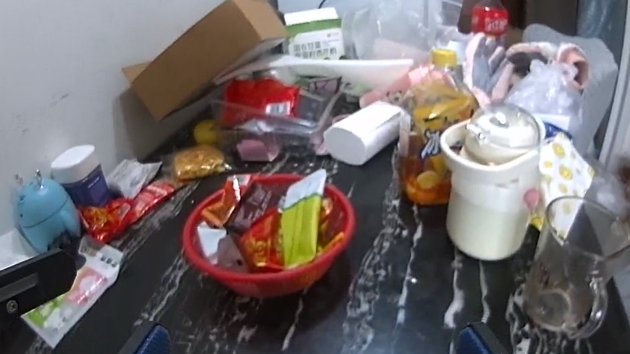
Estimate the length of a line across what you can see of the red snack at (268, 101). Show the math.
Physical size: about 12.8 cm
Endpoints: (224, 103), (297, 100)
Size in the image = sqrt((297 - 224)^2 + (103 - 100)^2) = 73 px
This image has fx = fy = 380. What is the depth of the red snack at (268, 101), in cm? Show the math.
Depth = focal length * physical size / size in the image = 380 * 12.8 / 73 = 66.6 cm
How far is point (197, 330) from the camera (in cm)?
35.3
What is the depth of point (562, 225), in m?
0.30
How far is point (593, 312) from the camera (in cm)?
23.2
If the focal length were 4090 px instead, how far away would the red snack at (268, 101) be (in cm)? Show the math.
Depth = focal length * physical size / size in the image = 4090 * 12.8 / 73 = 717.2 cm
